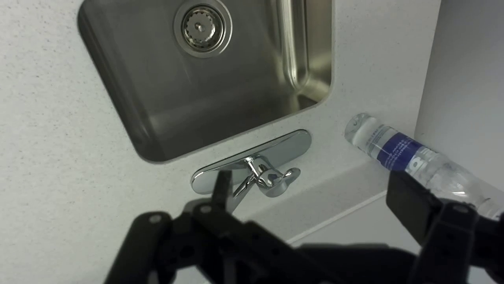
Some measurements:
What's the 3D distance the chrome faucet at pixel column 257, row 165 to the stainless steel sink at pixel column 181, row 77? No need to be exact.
Approximately 10 in
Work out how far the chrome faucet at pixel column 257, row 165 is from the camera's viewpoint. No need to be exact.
Approximately 21 in
